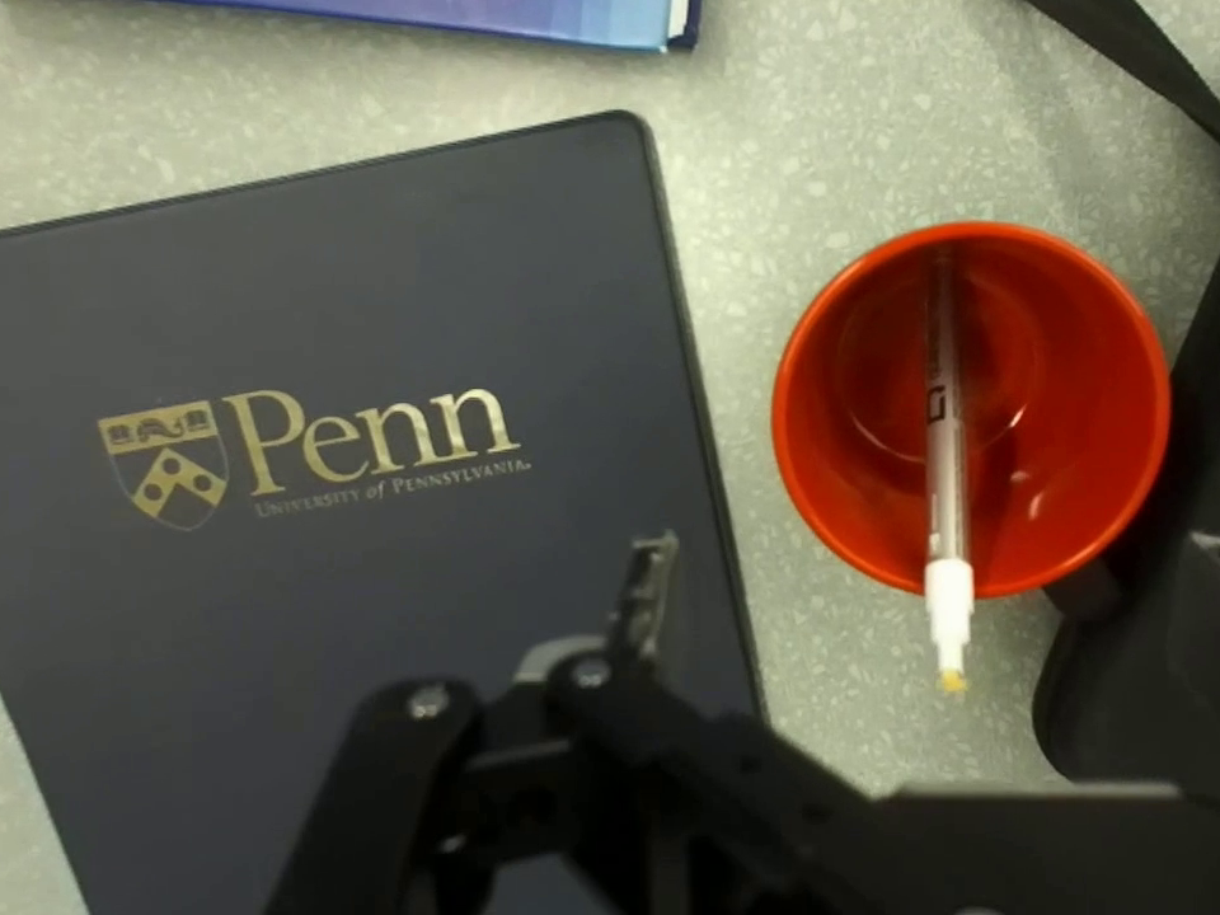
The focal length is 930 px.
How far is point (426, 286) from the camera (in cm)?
29.3
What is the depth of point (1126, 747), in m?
0.27
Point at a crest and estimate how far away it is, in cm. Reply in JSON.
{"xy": [165, 464], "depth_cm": 30.7}
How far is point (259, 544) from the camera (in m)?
0.31
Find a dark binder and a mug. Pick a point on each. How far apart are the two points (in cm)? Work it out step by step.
Dark binder: at (328, 559), depth ~ 31.5 cm
Mug: at (1103, 413), depth ~ 23.3 cm
Offset in the image plane ~ 23.5 cm
Depth offset = 31.5 - 23.3 = 8.2 cm
Total distance = sqrt(offset in the image plane**2 + depth offset**2) = sqrt(23.5**2 + 8.2**2) = 24.9 cm
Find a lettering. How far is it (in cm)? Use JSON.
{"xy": [376, 435], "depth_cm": 30.5}
